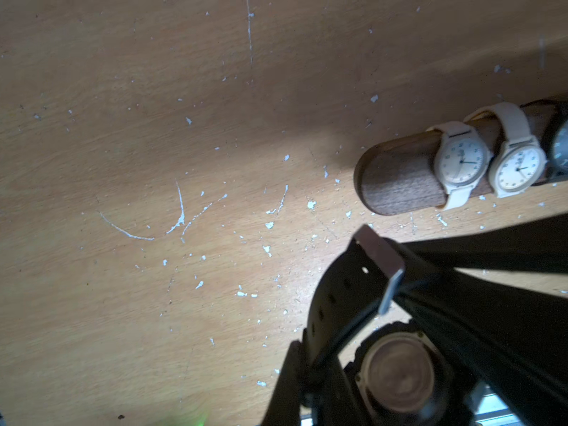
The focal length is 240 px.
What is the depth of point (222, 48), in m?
0.232
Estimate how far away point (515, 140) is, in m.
0.150
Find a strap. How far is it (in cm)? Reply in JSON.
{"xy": [507, 111], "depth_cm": 15.4}
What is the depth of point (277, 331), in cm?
27.9
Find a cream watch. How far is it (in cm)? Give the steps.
Location: (462, 157)
Endpoints: (434, 168), (491, 156)
Apparent span = sqrt((491 - 434)^2 + (168 - 156)^2) = 58 px
Real span ≈ 3.6 cm
Distance = focal length * real span / apparent span = 240 * 3.6 / 58 = 14.9 cm
